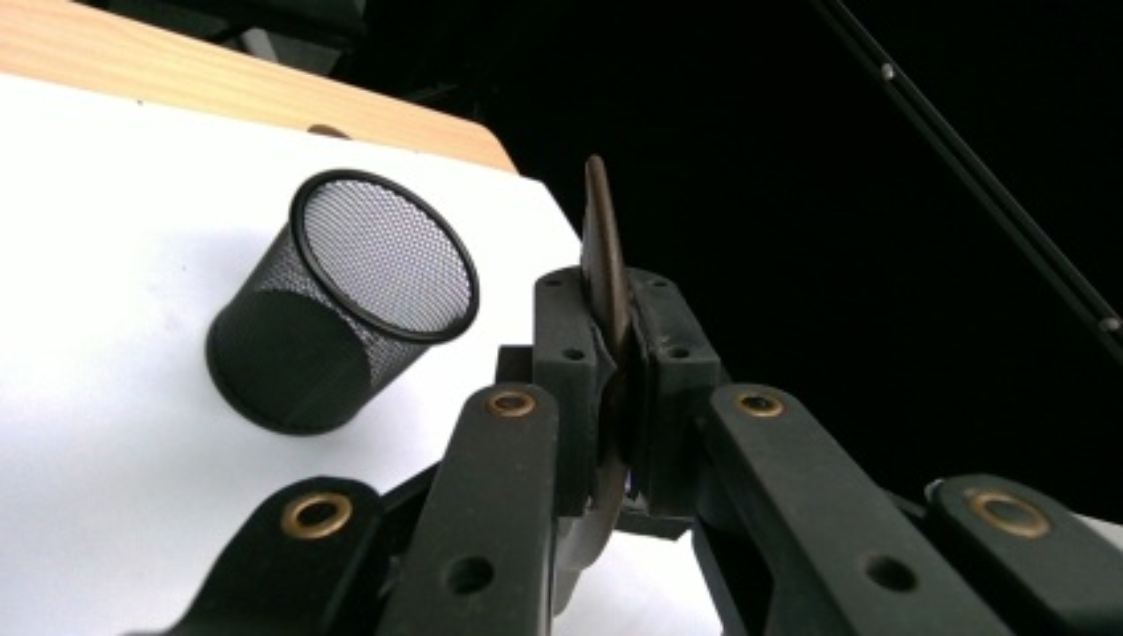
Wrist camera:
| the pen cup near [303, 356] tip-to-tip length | 13 cm |
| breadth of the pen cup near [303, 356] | 7 cm |
